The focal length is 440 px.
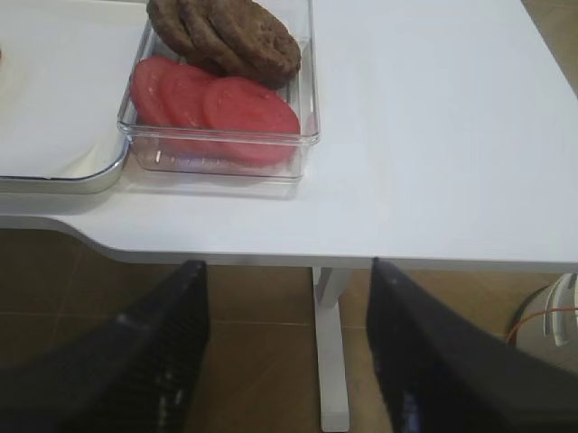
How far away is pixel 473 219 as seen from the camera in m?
0.333

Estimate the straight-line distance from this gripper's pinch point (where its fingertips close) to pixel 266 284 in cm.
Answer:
102.2

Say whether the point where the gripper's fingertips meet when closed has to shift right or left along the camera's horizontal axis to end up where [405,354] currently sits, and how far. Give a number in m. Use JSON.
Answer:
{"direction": "right", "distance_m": 0.024}

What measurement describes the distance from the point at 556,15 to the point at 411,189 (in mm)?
2447

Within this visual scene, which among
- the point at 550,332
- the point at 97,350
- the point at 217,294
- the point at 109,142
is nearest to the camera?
the point at 97,350

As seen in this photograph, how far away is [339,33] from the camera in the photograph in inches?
17.99

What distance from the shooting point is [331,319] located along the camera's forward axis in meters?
1.059

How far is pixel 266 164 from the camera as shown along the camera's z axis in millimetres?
326

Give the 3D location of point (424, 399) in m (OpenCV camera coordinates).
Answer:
(0.024, 0.035, 0.079)

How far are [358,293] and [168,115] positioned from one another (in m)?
0.916

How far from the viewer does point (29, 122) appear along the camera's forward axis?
339mm

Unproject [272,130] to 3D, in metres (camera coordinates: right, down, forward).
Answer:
(-0.015, -0.056, 0.341)

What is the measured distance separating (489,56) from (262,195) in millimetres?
302

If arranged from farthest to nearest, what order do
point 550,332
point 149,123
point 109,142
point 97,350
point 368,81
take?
point 550,332 > point 368,81 > point 109,142 > point 149,123 > point 97,350

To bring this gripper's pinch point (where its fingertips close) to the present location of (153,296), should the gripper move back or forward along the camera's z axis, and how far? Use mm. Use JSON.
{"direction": "back", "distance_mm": 28}

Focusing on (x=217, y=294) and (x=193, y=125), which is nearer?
(x=193, y=125)

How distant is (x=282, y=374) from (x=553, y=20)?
2.210m

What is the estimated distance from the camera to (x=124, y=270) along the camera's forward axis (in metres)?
1.119

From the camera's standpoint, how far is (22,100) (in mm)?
351

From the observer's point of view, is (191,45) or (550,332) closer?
(191,45)

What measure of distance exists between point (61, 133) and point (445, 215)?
0.972ft

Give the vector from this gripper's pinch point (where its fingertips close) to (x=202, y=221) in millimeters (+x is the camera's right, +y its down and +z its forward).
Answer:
(-61, -12, 185)

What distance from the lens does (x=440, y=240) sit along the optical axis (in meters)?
0.319

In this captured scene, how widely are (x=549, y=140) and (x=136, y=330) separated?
1.356ft

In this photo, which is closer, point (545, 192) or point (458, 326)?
point (458, 326)

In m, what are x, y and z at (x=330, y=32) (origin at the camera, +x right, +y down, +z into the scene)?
(0.040, -0.175, 0.456)

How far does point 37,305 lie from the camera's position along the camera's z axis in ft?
3.442
